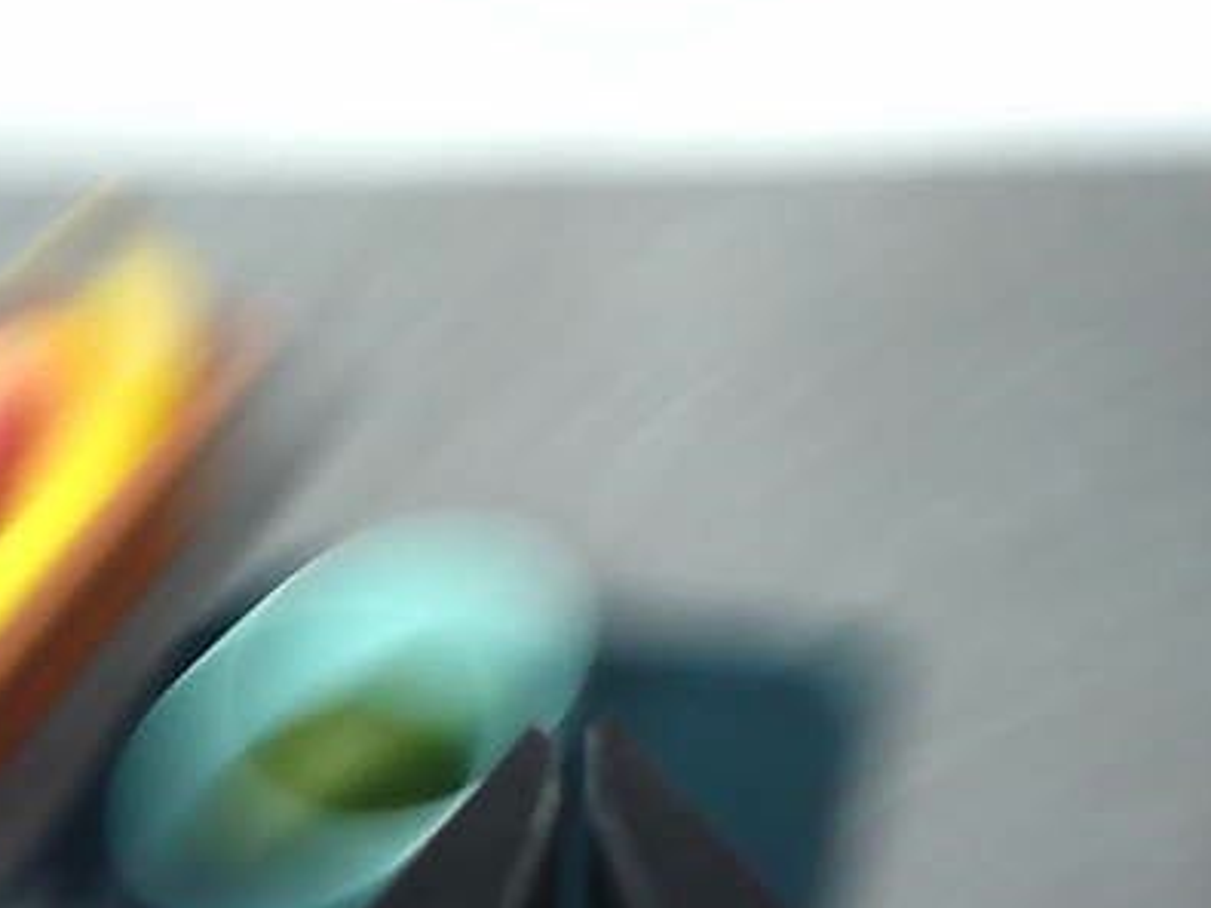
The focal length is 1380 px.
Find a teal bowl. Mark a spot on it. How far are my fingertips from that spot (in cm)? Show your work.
Where the fingertips would meet: at (575, 772), depth ~ 12.3 cm
Teal bowl: at (317, 743), depth ~ 41.8 cm
Ahead = object depth - fingertip depth = 41.8 - 12.3 = 29.5 cm
Right of the fingertips ~ -7.6 cm
Down from the fingertips ~ 6.2 cm
Total distance = sqrt(ahead**2 + right**2 + down**2) = sqrt(29.5**2 + (-7.6)**2 + 6.2**2) = 31.1 cm
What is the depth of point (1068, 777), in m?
0.43
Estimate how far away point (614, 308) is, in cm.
67.1
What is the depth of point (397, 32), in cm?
79.2
